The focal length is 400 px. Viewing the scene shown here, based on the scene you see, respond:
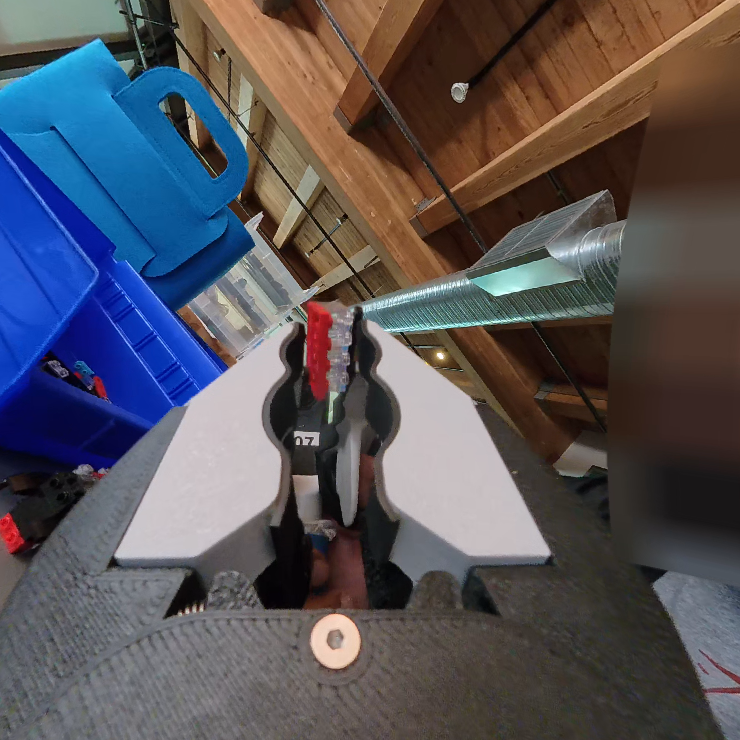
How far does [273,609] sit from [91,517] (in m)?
0.14

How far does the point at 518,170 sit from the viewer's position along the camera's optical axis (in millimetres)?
2807

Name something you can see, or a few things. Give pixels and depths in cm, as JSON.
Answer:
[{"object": "blue felt bag", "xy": [124, 169], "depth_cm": 49.5}, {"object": "small black-and-red assembly", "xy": [35, 507], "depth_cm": 16.0}]

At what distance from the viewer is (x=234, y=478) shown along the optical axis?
2.94 inches

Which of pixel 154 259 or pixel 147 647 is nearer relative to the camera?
pixel 147 647

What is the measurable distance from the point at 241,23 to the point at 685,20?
3355 millimetres

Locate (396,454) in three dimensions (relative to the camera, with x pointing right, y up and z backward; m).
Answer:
(0.005, -0.017, -0.083)

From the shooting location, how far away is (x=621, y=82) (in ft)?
6.70

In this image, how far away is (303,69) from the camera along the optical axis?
3.71 meters

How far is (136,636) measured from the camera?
49 millimetres

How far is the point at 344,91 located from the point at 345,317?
14.805ft

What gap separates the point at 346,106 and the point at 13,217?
410.5 cm

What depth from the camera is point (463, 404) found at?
0.10m

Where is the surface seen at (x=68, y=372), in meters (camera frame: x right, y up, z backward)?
(-0.246, -0.002, -0.306)

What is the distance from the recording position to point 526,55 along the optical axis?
8.442 feet

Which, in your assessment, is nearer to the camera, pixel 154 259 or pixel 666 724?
pixel 666 724

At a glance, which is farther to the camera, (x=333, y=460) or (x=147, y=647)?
(x=333, y=460)

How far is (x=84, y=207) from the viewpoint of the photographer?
0.48 meters
